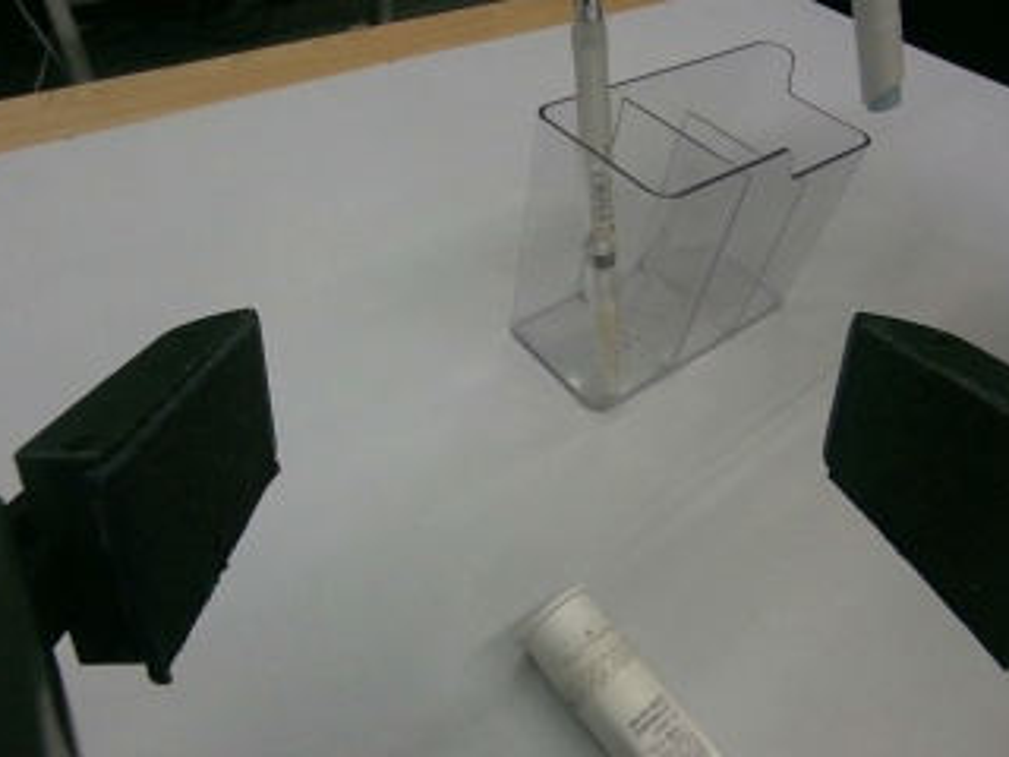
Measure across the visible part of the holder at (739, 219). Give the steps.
Actual size ≈ 14.4 cm
Opposite edges: (519, 293), (817, 111)
Apparent size = √((817 - 519)² + (293 - 111)²) = 349 px
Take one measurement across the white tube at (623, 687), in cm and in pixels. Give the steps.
Actual size ≈ 2.1 cm
Opposite edges: (584, 720), (645, 669)
Apparent size = √((645 - 584)² + (720 - 669)²) = 80 px
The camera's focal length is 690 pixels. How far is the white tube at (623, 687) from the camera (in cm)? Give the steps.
Distance = focal length · actual size / apparent size = 690 · 2.1 / 80 = 18.1 cm
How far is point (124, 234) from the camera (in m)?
0.324
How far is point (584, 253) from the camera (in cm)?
23.6
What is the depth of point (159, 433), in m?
0.069
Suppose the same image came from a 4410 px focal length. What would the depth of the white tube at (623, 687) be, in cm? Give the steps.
Distance = focal length · actual size / apparent size = 4410 · 2.1 / 80 = 115.8 cm
